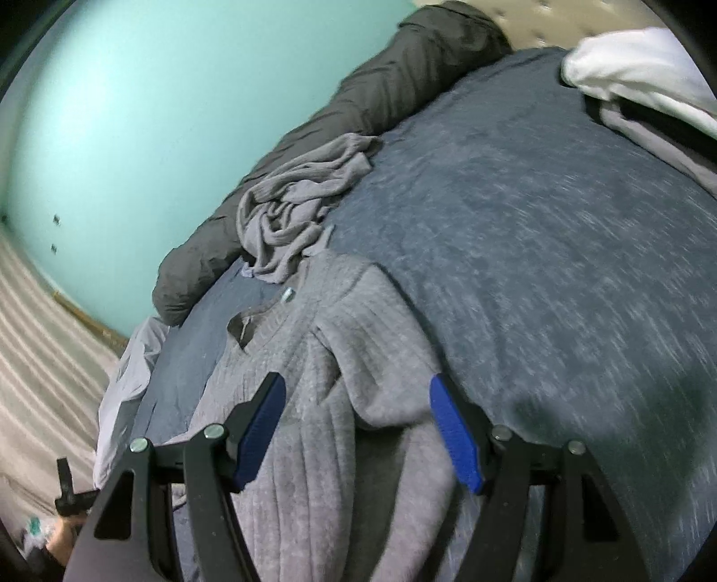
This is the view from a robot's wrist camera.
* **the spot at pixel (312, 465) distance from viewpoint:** 14.1 cm
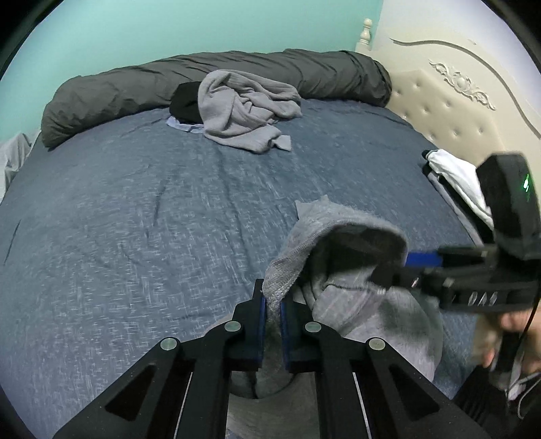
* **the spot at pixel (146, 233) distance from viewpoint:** 31.8 cm
